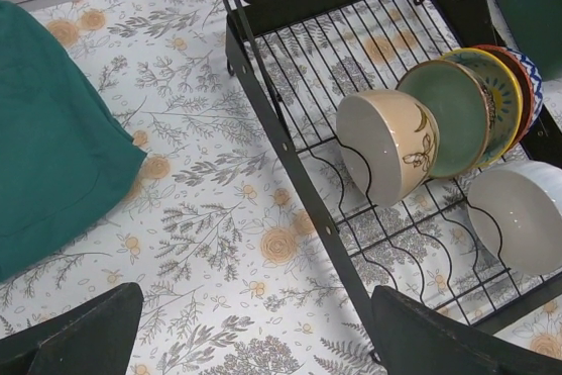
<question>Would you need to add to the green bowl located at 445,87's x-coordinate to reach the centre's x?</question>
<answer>no</answer>
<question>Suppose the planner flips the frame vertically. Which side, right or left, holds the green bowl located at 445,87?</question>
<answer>right</answer>
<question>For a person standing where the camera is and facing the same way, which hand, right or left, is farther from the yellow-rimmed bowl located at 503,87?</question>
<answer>left</answer>
